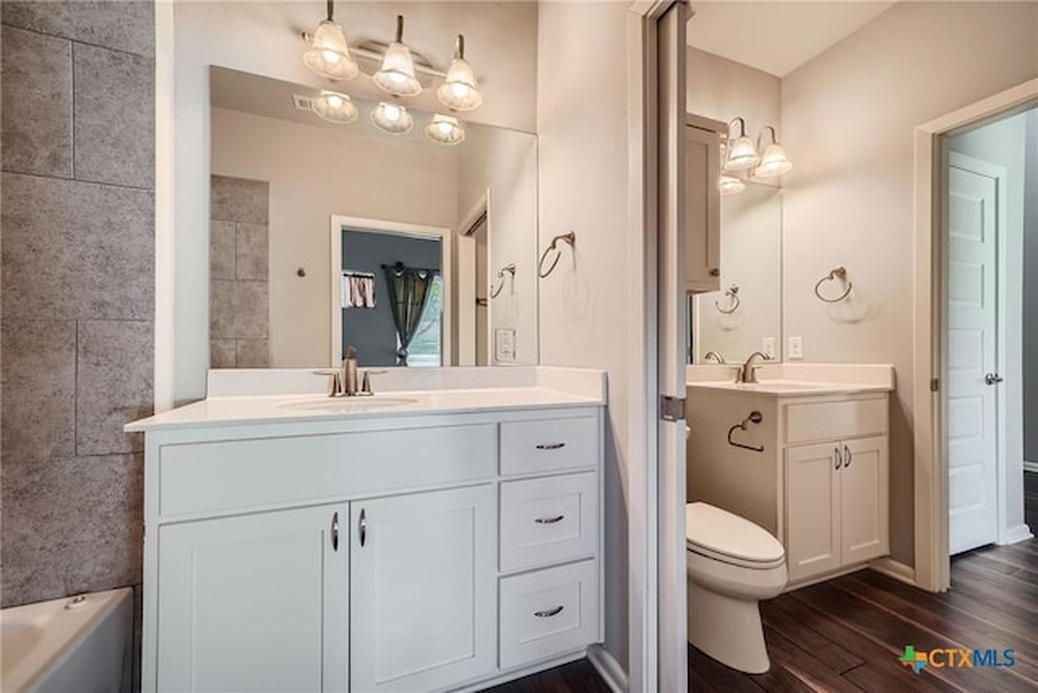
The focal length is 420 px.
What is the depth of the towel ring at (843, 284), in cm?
221.8
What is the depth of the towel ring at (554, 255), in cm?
161.9
